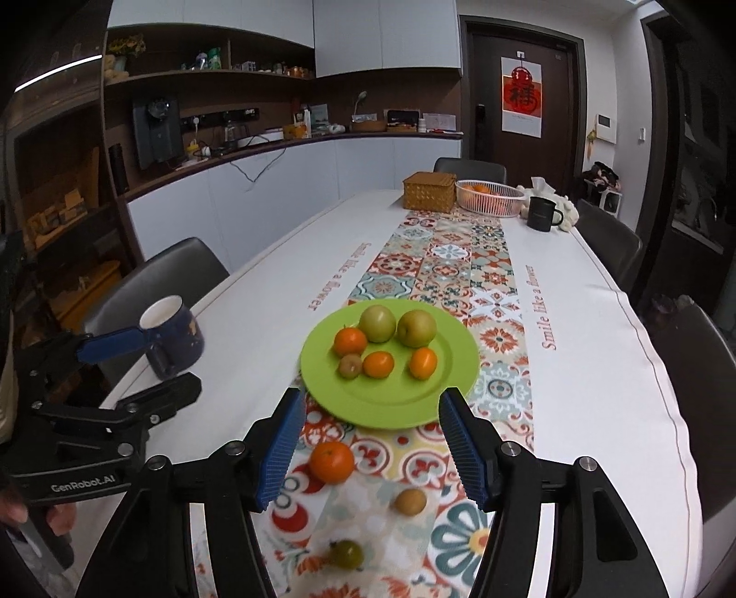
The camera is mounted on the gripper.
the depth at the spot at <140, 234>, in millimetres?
684 millimetres.
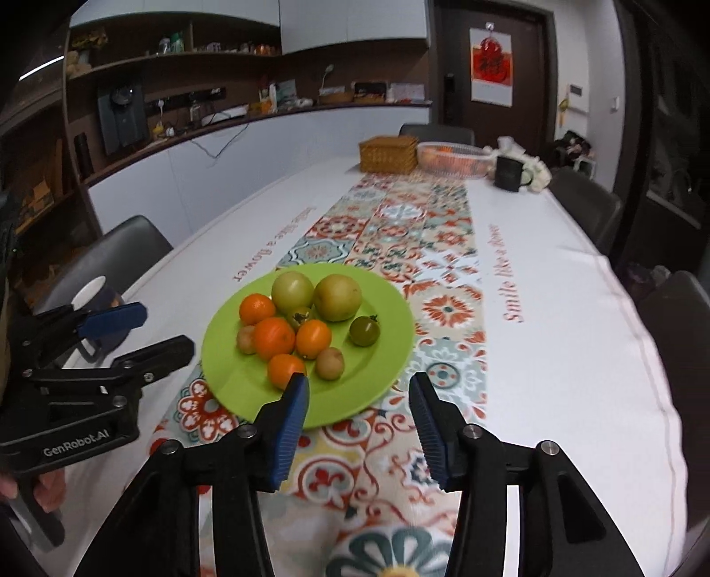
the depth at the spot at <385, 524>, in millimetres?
142 millimetres.
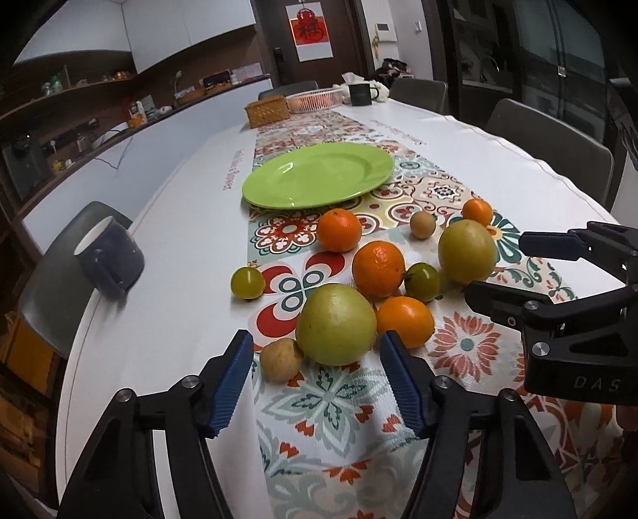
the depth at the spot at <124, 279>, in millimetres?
243 millimetres.
